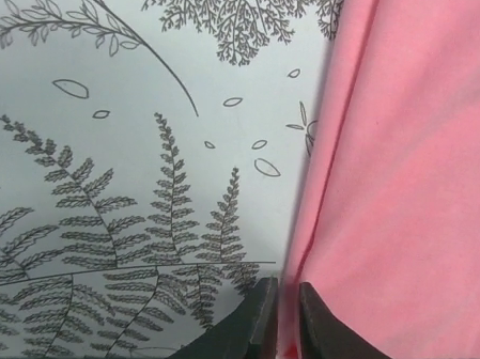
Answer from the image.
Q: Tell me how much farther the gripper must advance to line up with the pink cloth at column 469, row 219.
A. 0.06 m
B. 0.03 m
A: B. 0.03 m
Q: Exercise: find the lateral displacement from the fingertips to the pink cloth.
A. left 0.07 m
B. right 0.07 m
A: B. right 0.07 m
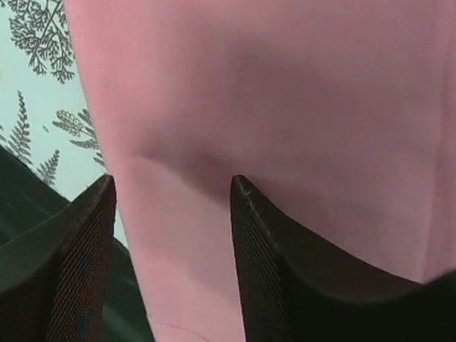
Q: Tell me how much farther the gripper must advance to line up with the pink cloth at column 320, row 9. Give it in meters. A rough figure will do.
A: 0.02 m
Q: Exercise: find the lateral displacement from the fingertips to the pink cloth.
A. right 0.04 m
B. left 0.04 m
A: A. right 0.04 m
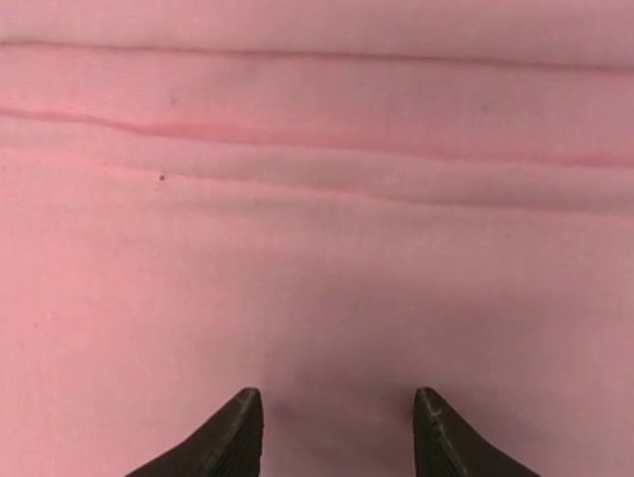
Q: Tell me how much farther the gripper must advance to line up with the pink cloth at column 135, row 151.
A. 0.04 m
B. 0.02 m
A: A. 0.04 m
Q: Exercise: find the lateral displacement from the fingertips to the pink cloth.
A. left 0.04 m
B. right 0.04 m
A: A. left 0.04 m
